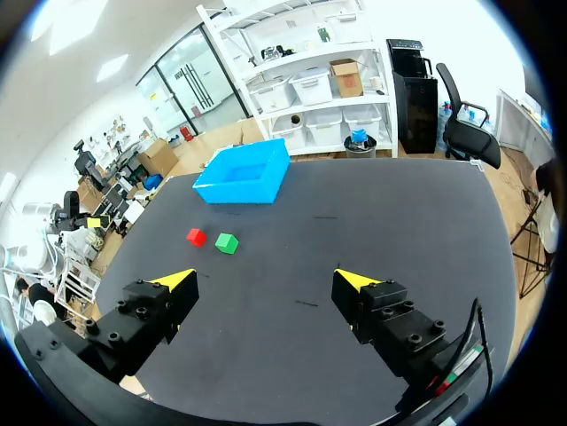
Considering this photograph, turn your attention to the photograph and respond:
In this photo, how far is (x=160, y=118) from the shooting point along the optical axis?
12.642ft

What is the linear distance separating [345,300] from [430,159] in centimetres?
43.4

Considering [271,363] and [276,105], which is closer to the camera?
[271,363]

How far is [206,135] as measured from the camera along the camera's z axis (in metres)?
3.54

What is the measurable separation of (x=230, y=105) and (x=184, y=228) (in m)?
3.54

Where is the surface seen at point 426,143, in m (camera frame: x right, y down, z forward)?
(1.325, -0.554, 1.143)

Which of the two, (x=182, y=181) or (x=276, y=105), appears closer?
(x=182, y=181)

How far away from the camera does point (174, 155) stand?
3181mm

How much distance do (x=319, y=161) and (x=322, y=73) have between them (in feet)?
3.24

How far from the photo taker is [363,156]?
1192 millimetres

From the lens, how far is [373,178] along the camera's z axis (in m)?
0.35

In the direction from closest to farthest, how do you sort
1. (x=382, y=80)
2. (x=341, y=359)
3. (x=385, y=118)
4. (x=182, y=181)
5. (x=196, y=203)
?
(x=341, y=359) → (x=196, y=203) → (x=182, y=181) → (x=382, y=80) → (x=385, y=118)

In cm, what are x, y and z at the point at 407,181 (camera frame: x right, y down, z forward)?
(27.5, -5.3, 31.1)

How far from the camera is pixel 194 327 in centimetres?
27.2

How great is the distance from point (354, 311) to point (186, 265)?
15.82 inches

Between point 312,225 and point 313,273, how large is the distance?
95 mm

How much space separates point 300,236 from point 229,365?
25.8cm

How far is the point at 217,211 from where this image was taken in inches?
18.71

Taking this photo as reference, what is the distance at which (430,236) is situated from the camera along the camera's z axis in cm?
22.3

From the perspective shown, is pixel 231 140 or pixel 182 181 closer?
pixel 182 181

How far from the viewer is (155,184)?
9.691ft

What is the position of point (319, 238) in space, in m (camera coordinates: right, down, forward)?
(0.080, 0.053, 0.315)

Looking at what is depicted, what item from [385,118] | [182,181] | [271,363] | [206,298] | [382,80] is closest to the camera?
[271,363]
